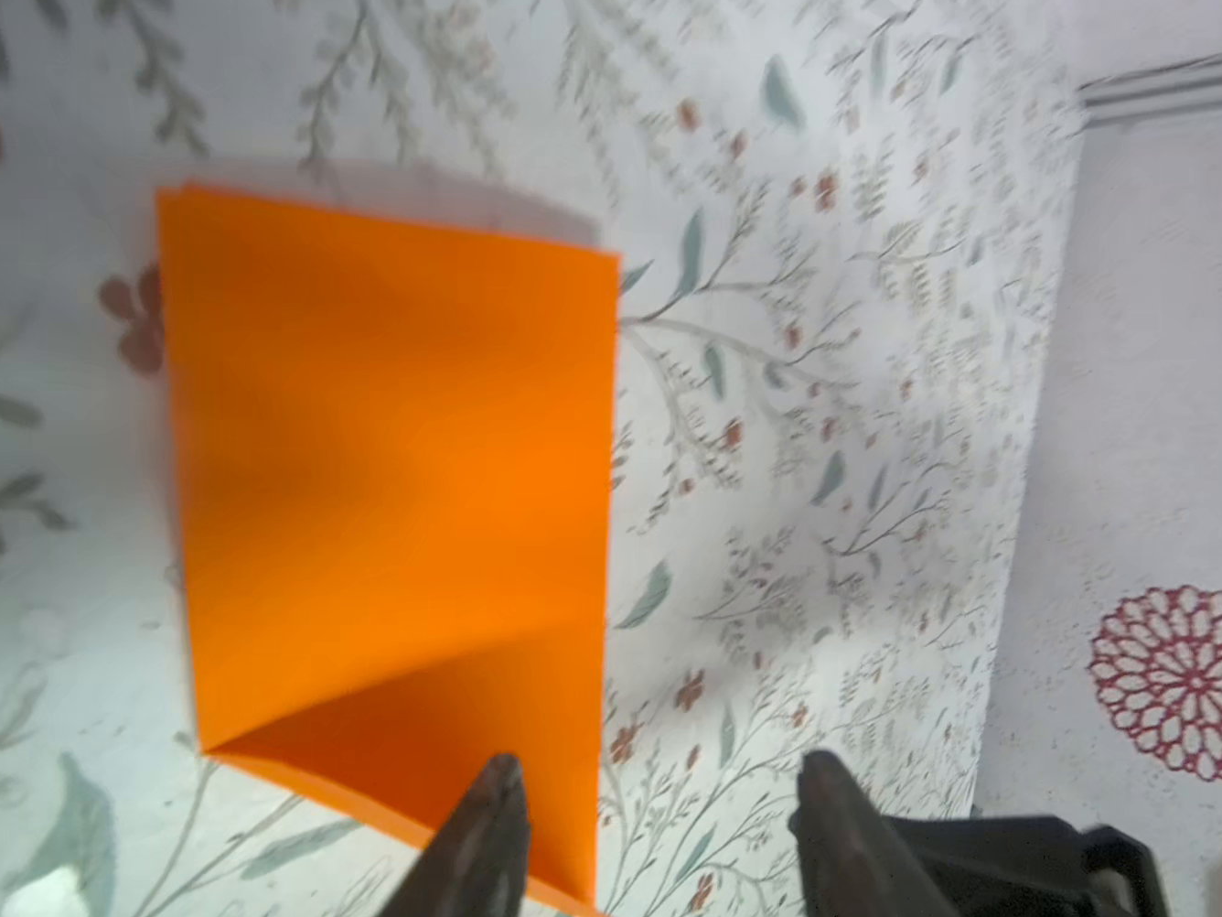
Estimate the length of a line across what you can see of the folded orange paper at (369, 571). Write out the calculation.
Physical size ≈ 10.1 cm
Edge pixels: (186, 585), (607, 554)
Size in the image = √((607 − 186)² + (585 − 554)²) = 422 px
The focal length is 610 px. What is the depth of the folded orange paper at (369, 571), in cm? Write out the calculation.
Depth = focal length × physical size ÷ size in the image = 610 × 10.1 ÷ 422 = 14.6 cm
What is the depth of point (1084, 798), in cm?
66.3
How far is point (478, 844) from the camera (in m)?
0.074
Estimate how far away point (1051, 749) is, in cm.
68.2
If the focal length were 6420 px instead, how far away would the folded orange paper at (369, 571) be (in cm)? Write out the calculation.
Depth = focal length × physical size ÷ size in the image = 6420 × 10.1 ÷ 422 = 153.7 cm
